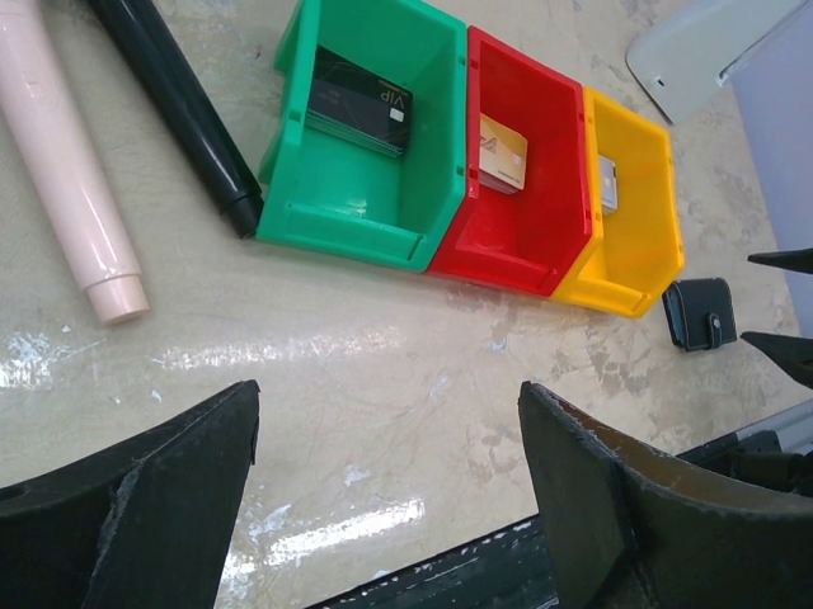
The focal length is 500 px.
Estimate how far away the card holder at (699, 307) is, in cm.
55.0
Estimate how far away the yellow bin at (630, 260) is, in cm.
46.4
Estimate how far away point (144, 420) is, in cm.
27.7
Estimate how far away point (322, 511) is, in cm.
31.6
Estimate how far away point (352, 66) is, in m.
0.367
